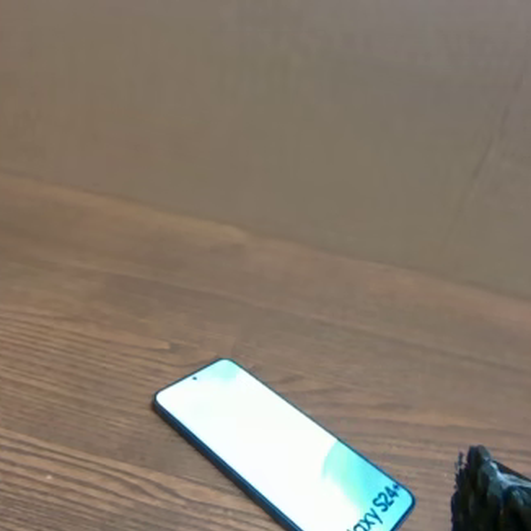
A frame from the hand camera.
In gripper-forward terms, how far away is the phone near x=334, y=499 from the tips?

14.6 cm

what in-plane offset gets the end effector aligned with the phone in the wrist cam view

Right: 7.0 cm, then down: 16.2 cm

